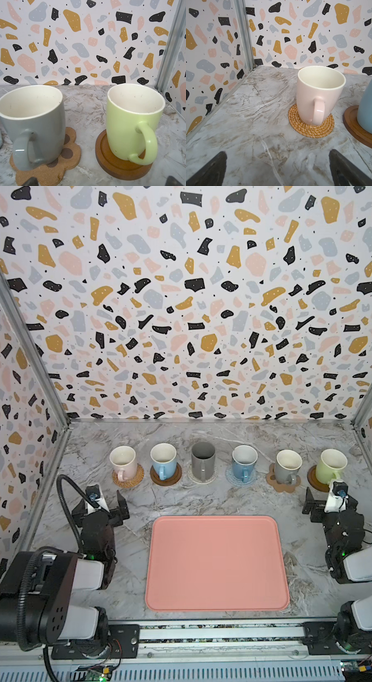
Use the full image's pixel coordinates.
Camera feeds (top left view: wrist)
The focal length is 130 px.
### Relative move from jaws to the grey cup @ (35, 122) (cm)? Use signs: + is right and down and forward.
-7.4, -0.7, 6.6

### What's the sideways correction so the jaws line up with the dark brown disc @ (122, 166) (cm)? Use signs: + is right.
3.5

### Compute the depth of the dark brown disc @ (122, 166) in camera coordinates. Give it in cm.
21.6

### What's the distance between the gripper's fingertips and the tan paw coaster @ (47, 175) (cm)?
14.3

